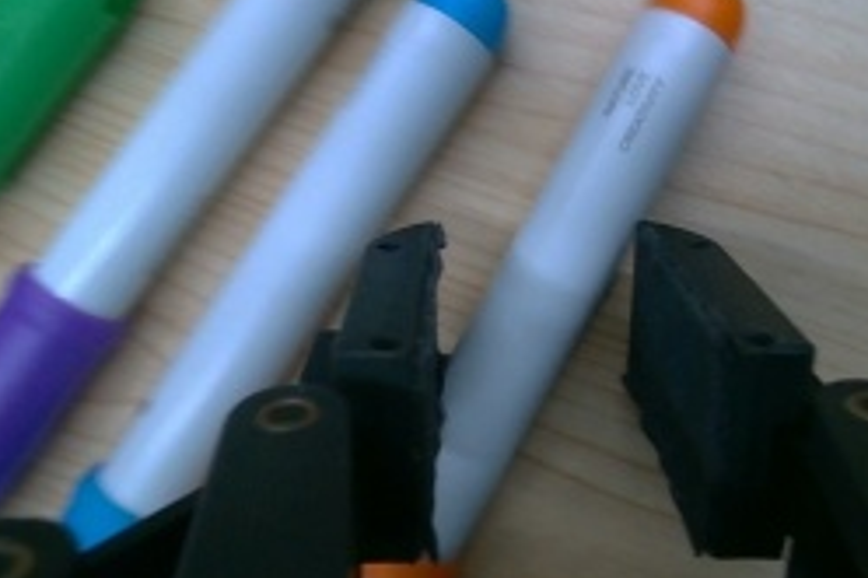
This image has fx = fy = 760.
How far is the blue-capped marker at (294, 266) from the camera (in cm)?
10.5
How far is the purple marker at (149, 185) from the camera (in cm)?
10.5
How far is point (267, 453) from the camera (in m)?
0.062
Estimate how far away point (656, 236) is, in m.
0.101
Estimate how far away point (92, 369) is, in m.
0.114
